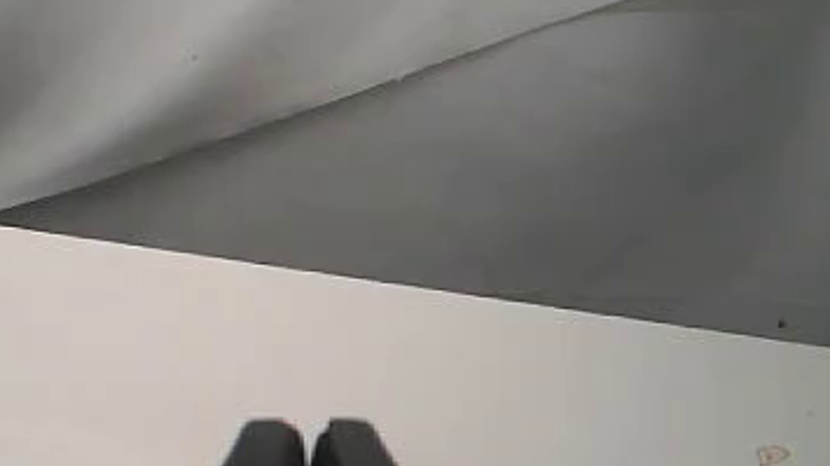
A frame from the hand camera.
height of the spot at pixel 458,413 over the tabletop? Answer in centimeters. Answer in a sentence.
The spot at pixel 458,413 is 0.0 cm above the tabletop.
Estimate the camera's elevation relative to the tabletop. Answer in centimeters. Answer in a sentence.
The lens's height over the tabletop is 29.6 cm.
